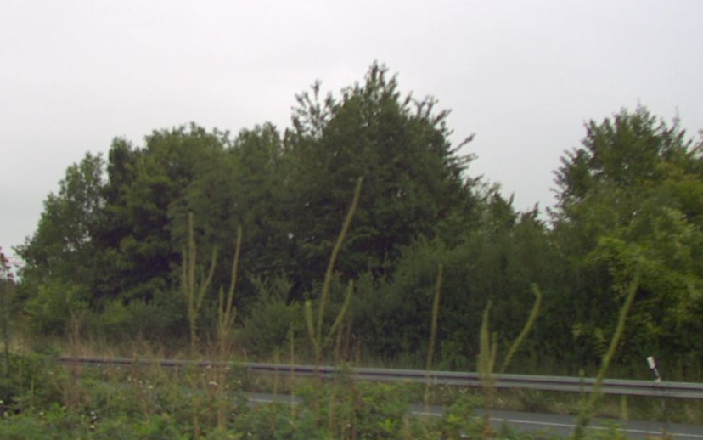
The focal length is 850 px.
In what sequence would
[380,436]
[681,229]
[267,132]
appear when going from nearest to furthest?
[380,436]
[681,229]
[267,132]

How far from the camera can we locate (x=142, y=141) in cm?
4588

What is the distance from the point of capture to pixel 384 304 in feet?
84.2

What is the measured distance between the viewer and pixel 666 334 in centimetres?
2213

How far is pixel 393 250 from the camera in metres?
33.6

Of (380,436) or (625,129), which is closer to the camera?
(380,436)

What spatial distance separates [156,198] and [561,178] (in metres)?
18.5

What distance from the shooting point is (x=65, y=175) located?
45043mm

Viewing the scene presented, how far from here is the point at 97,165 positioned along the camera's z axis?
46.0 m

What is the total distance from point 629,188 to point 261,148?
20318mm

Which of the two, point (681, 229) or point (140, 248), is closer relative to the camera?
point (681, 229)

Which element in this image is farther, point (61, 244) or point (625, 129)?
point (61, 244)

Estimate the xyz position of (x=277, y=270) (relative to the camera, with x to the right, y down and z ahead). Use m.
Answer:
(-3.10, 2.00, 34.97)

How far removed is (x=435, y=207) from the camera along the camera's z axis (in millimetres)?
32360

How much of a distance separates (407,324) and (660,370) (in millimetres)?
6650

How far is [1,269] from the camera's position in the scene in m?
5.75

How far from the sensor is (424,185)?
3296cm

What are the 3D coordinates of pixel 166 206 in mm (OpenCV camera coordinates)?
(-9154, -718, 41445)

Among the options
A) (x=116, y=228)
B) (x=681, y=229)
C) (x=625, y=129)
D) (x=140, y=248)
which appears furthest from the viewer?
(x=116, y=228)

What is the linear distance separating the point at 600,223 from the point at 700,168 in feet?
25.7

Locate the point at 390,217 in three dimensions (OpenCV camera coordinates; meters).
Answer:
(1.29, -0.09, 31.41)

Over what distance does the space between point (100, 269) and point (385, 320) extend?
68.6 ft

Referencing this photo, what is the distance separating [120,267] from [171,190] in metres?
4.47
